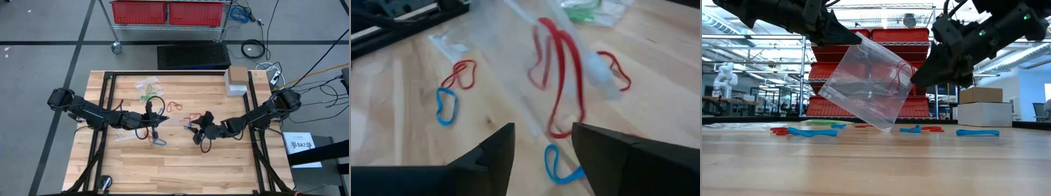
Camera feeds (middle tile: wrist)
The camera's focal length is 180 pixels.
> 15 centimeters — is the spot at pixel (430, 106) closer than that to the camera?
no
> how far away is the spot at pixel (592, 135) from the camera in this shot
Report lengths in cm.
8.3 centimeters
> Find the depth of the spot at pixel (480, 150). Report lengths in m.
0.068 meters
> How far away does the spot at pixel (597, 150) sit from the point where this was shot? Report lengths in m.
0.076 meters
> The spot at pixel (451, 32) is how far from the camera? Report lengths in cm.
43.2 centimeters
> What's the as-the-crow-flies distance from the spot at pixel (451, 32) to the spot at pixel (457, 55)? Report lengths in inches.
4.7 inches
